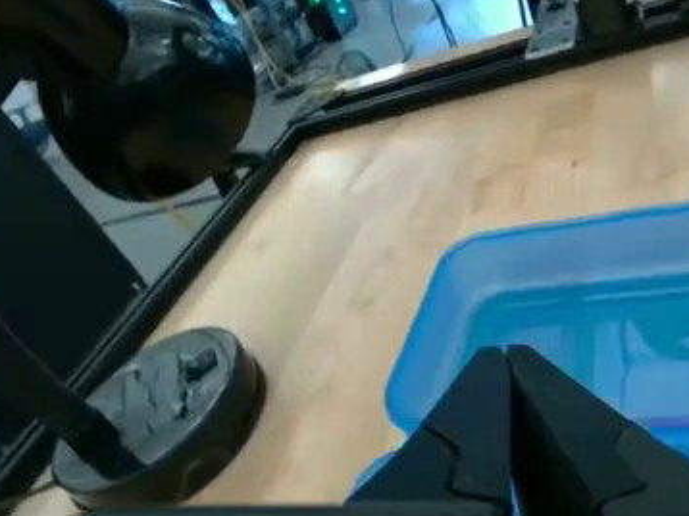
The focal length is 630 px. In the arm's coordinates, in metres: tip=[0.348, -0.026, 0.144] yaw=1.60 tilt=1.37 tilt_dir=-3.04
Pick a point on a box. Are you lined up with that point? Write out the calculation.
Box: pixel (688, 320)
Where the gripper would land if it went straight down: below the picture
Offset right in the picture ~ 0.069 m
Offset up in the picture ~ 0.162 m
Picture right, in the arm's axes = (cos(yaw), sin(yaw)) = (cos(1.60), sin(1.60)) = (-0.029, 1.000)
Picture up, in the arm's axes = (-sin(yaw), cos(yaw)) = (-1.000, -0.029)
Move = offset right * picture right + offset up * picture up = 0.069 * (-0.029, 1.000) + 0.162 * (-1.000, -0.029) = (-0.164, 0.064) m
New position = tip + move = (0.348, -0.026) + (-0.164, 0.064) = (0.184, 0.038) m
Distance to move = sqrt((-0.164)**2 + 0.064**2) = 0.176 m
Lined up (within 0.02 m)? 0.176 >= 0.02, so no
